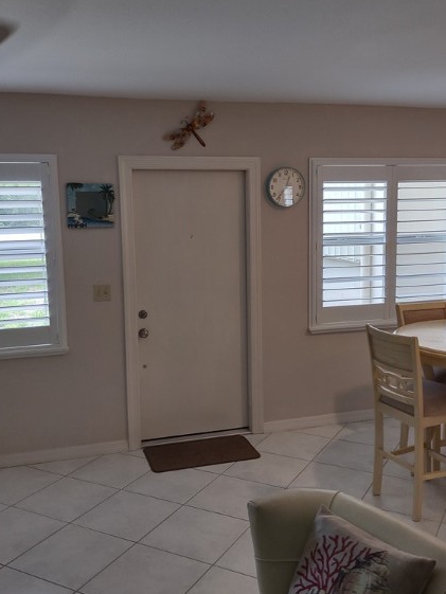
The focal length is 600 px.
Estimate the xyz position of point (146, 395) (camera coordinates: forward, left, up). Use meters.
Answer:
(4.33, 0.55, -0.70)

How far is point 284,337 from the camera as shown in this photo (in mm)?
4506

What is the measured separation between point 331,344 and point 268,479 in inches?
49.3

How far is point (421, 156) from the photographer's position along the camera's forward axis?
464 cm

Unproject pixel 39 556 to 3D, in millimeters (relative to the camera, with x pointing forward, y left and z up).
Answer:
(2982, 895, -1267)

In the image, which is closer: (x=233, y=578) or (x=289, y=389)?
(x=233, y=578)

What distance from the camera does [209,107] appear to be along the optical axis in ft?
13.6

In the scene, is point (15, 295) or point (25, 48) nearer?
point (25, 48)

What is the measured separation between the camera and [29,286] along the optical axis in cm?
392

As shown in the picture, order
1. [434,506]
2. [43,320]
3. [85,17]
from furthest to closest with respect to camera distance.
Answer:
[43,320] > [434,506] > [85,17]

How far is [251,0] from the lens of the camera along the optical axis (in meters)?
2.12

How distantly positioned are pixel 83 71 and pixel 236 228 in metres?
1.61

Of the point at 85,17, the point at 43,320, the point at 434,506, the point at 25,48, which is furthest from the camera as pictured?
the point at 43,320

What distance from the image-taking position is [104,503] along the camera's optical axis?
11.5ft

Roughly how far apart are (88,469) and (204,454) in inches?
30.7

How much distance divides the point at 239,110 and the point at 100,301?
5.39 feet

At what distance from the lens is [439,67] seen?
127 inches

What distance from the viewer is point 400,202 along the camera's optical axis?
463 cm

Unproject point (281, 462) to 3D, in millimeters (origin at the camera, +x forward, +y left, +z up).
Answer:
(4031, -388, -1098)

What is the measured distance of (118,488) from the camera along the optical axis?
3.69 m

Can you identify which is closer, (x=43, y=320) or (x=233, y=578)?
(x=233, y=578)

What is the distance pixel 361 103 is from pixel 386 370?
2.06 metres

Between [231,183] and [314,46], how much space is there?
164 cm
